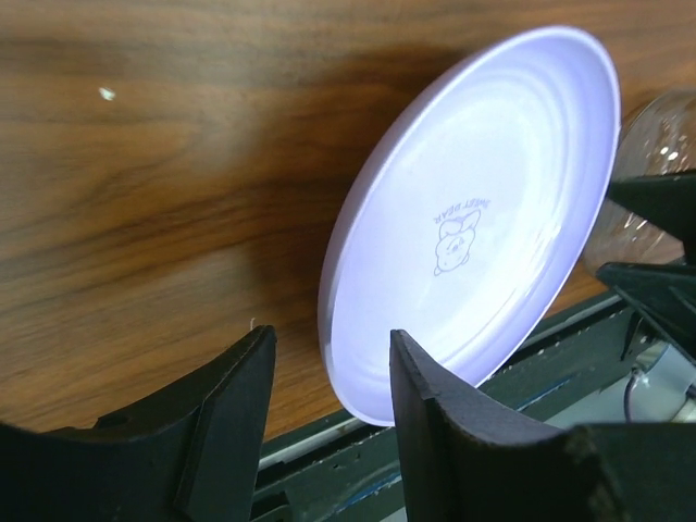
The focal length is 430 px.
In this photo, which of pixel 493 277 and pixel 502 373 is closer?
pixel 493 277

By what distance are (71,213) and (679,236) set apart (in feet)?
1.251

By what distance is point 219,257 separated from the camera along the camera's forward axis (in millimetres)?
182

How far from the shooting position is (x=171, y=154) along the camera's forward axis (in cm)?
15.4

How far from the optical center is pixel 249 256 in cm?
18.9

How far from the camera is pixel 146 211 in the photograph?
0.520ft

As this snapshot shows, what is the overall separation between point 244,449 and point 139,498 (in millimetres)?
49

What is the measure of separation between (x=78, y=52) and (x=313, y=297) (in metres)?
0.137

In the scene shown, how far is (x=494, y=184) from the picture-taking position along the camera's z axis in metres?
0.220

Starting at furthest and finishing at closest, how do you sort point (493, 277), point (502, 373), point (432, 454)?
point (502, 373) > point (493, 277) > point (432, 454)

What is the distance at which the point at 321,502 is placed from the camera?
303 mm

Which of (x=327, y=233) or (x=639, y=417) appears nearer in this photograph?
(x=327, y=233)

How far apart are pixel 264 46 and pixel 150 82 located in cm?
4.2

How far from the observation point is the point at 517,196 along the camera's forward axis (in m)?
0.235

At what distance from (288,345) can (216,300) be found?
51mm

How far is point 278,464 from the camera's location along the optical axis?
271mm

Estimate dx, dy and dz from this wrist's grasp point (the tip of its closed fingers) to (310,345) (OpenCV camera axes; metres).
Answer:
(-0.016, 0.020, 0.084)

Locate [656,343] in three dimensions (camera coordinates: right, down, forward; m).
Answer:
(0.383, 0.100, 0.532)

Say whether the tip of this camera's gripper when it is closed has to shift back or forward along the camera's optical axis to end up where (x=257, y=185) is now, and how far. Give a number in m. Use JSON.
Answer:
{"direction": "forward", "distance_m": 0.028}

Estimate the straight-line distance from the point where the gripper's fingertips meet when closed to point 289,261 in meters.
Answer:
0.063

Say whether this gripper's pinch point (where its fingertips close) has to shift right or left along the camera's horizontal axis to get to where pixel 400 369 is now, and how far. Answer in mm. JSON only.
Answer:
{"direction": "right", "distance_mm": 20}

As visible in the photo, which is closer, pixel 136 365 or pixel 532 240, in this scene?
pixel 136 365

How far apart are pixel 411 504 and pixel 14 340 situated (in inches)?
6.01

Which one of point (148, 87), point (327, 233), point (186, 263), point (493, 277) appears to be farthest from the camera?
point (493, 277)

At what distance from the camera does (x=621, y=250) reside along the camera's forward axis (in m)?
0.367

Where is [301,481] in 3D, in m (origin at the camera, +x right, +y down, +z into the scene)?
(-0.036, 0.145, 0.281)

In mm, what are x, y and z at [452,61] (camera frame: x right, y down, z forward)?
(46, -96, 199)
